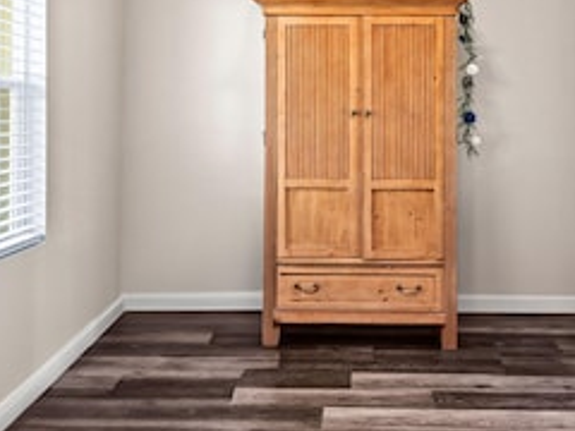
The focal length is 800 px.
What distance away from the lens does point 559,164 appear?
4481 mm

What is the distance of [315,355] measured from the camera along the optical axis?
3.99 metres

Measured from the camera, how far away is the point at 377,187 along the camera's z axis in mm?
3952

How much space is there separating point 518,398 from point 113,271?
2335 mm

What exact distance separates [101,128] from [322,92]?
1.23m

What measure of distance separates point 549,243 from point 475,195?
1.67ft

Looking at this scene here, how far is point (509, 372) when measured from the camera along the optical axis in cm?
368

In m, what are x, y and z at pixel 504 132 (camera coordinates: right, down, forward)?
(1.25, -0.48, 4.49)

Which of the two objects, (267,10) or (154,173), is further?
(154,173)

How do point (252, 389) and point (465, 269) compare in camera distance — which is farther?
point (465, 269)

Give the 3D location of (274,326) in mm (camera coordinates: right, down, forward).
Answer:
(-54, 543, 4134)

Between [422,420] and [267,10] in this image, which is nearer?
[422,420]

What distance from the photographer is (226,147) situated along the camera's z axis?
466cm

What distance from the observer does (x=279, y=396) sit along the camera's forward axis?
11.4 ft

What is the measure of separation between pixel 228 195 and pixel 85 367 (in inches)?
51.0

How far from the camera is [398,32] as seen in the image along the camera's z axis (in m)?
3.82

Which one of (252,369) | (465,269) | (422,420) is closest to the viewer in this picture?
(422,420)

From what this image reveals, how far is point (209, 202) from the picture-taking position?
186 inches

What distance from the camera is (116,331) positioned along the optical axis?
4444 millimetres

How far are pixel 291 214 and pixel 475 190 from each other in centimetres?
121

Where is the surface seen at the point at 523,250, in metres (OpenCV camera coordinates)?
(1.37, 0.19, 4.58)

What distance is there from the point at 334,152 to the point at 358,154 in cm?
12

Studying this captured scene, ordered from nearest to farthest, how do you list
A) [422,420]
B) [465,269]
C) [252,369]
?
1. [422,420]
2. [252,369]
3. [465,269]
